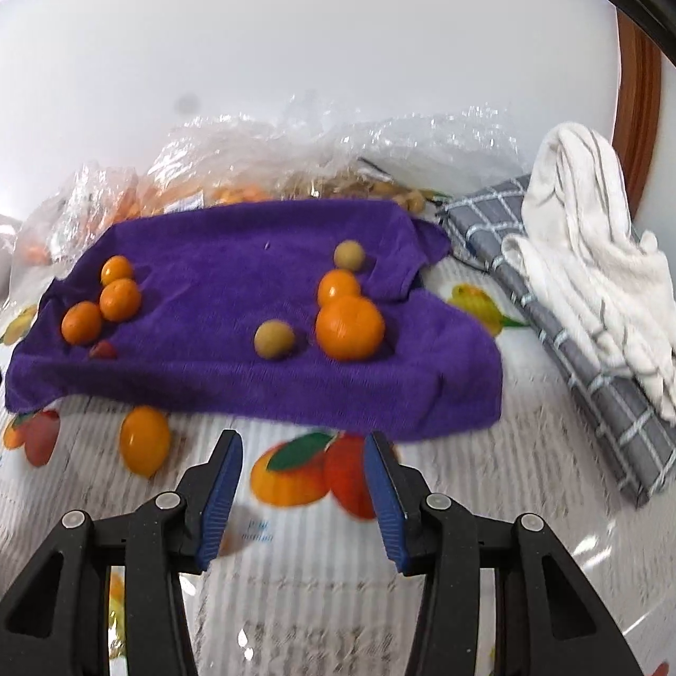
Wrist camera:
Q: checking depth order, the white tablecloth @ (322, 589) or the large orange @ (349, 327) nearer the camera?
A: the white tablecloth
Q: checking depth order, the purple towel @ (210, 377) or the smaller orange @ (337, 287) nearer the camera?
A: the purple towel
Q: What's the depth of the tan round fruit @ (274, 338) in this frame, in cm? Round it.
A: 20 cm
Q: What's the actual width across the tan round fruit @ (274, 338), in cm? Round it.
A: 3 cm
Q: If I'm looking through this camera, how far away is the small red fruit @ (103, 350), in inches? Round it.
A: 8 in
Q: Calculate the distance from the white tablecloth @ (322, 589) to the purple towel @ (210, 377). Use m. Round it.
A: 0.13 m
